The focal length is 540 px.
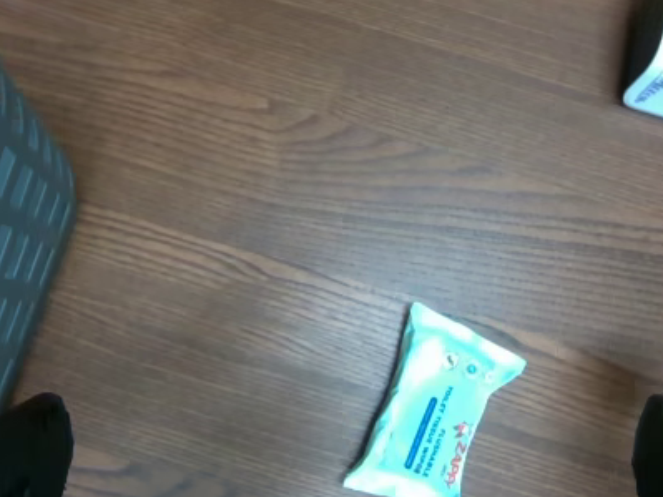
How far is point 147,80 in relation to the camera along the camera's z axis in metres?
0.425

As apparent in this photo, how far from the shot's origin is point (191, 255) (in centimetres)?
40.2

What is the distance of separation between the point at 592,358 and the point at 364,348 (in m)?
0.175

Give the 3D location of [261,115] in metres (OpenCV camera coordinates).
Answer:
(-0.055, -0.105, 0.426)

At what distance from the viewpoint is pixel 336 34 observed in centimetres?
44.4

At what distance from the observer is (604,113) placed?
0.447 metres

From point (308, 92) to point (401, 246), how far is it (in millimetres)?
145

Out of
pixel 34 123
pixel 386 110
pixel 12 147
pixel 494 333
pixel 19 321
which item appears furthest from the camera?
pixel 386 110

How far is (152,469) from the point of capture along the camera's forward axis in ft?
1.227

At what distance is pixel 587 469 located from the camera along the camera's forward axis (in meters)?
0.391

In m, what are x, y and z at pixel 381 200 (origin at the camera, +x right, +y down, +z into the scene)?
(0.039, -0.038, 0.419)

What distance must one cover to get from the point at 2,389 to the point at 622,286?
451mm

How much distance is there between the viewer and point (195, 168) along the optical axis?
1.360 ft

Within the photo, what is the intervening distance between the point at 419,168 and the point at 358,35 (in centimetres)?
12.5

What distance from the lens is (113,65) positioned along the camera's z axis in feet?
1.397

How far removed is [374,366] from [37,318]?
239 mm

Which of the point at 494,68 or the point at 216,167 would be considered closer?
the point at 216,167

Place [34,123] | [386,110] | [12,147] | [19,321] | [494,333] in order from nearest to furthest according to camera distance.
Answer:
[12,147]
[34,123]
[19,321]
[494,333]
[386,110]

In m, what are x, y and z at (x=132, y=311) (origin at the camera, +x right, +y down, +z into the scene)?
(-0.143, 0.045, 0.392)

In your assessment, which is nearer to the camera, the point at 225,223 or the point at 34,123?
the point at 34,123

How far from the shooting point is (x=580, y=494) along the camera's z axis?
388 mm

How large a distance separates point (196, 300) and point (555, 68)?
0.351 meters

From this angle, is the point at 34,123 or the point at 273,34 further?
the point at 273,34
